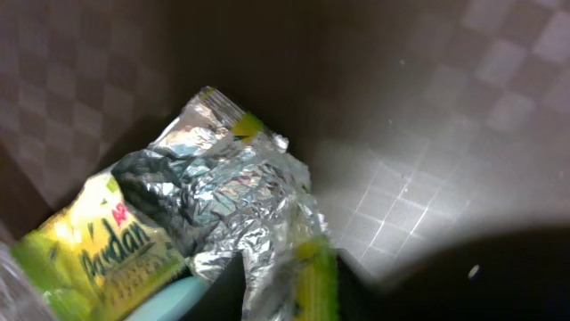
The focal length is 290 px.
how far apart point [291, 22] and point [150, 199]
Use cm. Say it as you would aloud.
Nine centimetres

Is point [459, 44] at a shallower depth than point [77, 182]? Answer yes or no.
Yes

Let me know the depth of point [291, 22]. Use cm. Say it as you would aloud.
Ten centimetres

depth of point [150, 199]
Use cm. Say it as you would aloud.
Eleven centimetres

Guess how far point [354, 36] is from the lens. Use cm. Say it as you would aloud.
Ten centimetres

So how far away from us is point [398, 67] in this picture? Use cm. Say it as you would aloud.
Ten centimetres

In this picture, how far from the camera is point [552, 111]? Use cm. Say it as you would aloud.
Ten centimetres

